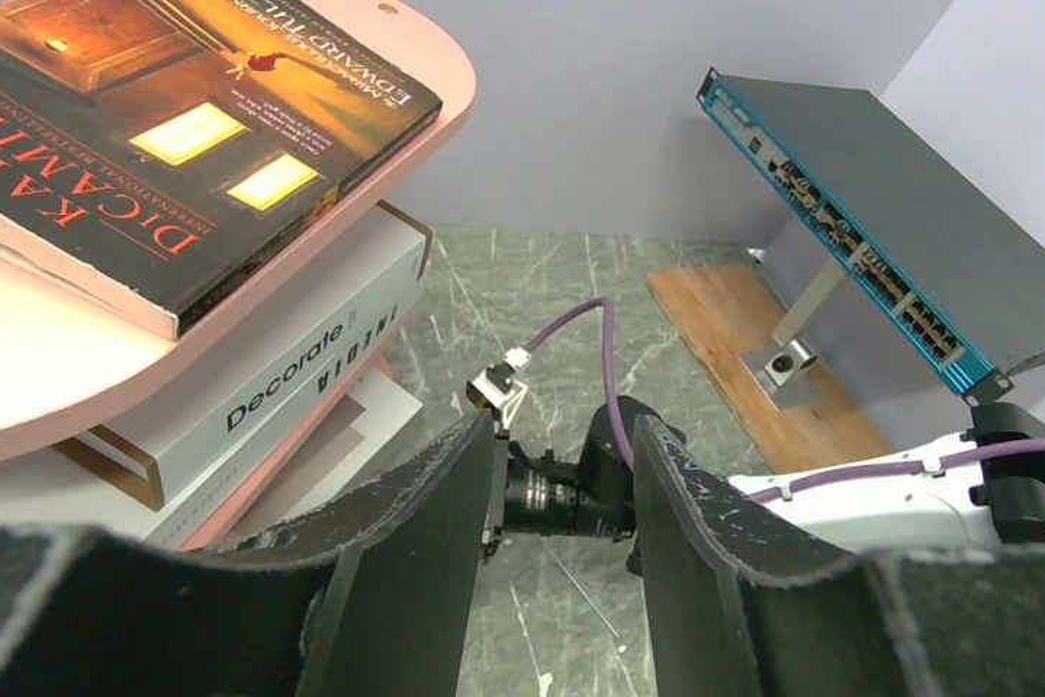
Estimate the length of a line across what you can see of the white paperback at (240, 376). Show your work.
Physical span: about 21.6 cm
Edge pixels: (105, 479), (428, 235)
Span in the image = sqrt((428 - 105)^2 + (479 - 235)^2) = 405 px
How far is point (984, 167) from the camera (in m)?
0.81
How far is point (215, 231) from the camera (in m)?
0.22
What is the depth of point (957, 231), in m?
0.67
